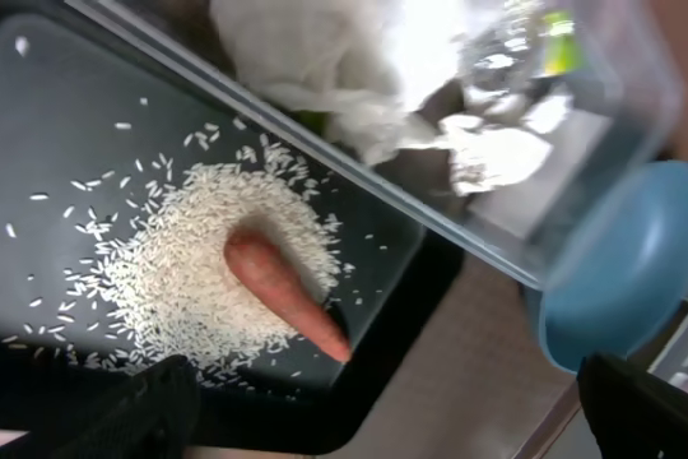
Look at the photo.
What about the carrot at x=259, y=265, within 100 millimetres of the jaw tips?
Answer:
No.
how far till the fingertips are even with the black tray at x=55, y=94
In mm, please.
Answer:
Roughly 121 millimetres.
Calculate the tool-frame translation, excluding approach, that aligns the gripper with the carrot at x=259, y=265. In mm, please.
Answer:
Left: 68 millimetres, down: 44 millimetres.
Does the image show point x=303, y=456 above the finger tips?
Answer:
No.
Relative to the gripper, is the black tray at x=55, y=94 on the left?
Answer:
Yes.
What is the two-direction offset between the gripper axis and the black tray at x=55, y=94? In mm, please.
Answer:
Left: 148 millimetres, up: 46 millimetres.
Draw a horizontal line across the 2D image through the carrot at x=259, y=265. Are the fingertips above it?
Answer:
No.
